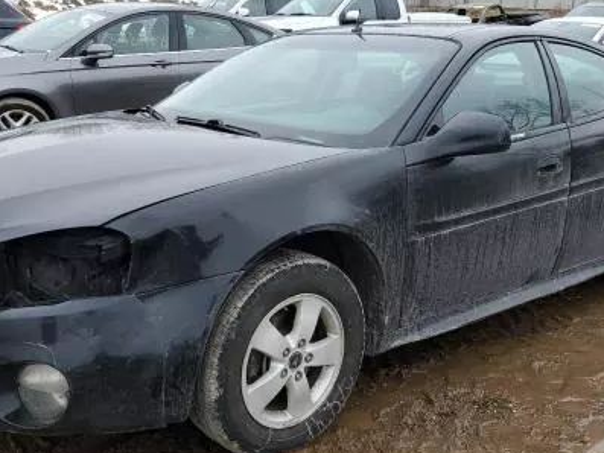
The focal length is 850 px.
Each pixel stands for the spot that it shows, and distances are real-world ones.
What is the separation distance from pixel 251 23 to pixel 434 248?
5.99 meters

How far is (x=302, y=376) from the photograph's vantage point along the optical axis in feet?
9.89

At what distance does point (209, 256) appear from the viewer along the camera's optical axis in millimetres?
2701

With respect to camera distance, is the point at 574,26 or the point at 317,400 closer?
the point at 317,400

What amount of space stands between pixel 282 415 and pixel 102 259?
897 mm

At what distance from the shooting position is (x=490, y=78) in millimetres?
3854

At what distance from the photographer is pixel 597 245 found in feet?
14.3

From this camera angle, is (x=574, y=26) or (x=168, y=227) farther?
(x=574, y=26)

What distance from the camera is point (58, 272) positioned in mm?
2589

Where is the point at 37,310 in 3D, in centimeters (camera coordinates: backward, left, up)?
(-249, 78, -25)

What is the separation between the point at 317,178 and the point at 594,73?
7.28ft

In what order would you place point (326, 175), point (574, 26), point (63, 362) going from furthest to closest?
point (574, 26)
point (326, 175)
point (63, 362)

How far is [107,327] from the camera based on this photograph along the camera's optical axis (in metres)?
2.51

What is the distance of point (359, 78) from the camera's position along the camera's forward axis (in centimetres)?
378

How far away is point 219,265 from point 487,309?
153 cm

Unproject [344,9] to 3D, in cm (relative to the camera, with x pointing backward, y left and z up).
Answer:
(-1571, -79, 401)

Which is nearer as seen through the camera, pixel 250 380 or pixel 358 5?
pixel 250 380

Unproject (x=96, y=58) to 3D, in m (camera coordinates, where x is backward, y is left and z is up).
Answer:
(-7.58, 1.84, 1.51)

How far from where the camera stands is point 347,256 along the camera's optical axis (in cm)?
323

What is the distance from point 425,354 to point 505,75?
1.36 meters

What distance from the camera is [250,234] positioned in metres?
2.80

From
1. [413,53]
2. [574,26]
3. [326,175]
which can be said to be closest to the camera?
[326,175]

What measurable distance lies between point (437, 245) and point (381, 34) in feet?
4.06
